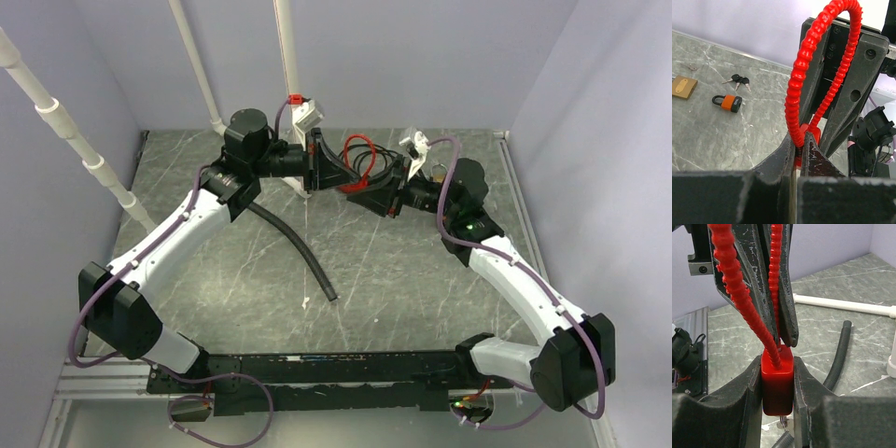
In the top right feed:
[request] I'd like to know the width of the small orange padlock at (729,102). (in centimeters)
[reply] 4.2 centimeters
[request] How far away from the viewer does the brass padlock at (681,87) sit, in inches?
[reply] 20.6 inches
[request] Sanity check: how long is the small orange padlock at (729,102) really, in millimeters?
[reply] 77 millimeters
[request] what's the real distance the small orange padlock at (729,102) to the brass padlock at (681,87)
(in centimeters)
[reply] 12.3 centimeters
